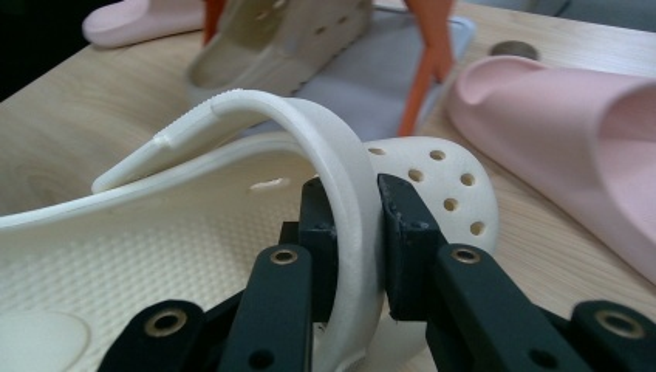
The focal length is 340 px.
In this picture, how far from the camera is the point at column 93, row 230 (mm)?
143 mm

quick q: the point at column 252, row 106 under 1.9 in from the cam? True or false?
false

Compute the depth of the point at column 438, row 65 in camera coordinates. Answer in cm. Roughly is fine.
29 cm

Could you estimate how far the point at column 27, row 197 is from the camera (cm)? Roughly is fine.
34 cm

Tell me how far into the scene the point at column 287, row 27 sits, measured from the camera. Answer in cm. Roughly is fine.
31 cm

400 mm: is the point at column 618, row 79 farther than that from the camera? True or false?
false

